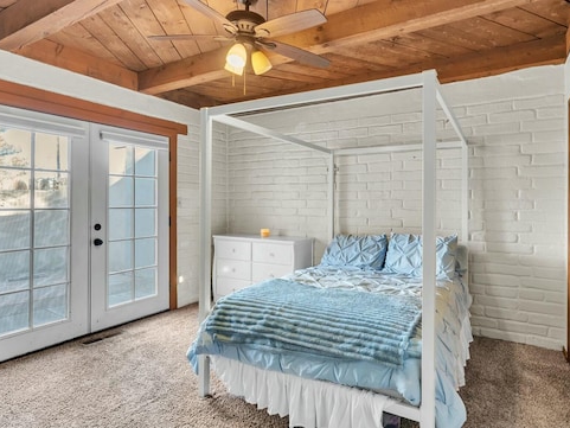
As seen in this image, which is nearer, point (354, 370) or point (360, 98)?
point (354, 370)

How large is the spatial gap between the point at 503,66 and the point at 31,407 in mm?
4049

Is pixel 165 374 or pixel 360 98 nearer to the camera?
pixel 165 374

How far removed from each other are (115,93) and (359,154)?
7.93 ft

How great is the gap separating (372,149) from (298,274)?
148 cm

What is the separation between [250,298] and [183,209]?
2.34 meters

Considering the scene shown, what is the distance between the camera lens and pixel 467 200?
9.89ft

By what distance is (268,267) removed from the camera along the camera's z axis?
3772 millimetres

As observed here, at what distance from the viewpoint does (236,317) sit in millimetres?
2011

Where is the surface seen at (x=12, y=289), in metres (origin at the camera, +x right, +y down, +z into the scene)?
(-2.05, 0.58, 2.88)

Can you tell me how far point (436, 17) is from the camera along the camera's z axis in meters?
2.10

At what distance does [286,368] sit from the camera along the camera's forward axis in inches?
71.0

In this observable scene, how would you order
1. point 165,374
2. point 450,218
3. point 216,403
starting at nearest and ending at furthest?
point 216,403
point 165,374
point 450,218

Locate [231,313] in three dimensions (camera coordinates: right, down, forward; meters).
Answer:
(-0.29, 0.56, 2.04)

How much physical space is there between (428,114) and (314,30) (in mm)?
1444

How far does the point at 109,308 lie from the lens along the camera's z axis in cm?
347

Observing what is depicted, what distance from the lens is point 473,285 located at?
121 inches

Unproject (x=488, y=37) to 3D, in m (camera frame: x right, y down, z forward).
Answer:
(1.58, -1.36, 2.66)

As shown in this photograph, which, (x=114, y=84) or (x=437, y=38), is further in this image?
(x=114, y=84)

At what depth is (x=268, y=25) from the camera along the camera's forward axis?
190cm

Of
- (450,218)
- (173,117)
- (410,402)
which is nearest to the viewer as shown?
(410,402)

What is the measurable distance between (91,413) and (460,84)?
365 cm

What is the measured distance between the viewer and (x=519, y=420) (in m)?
1.85
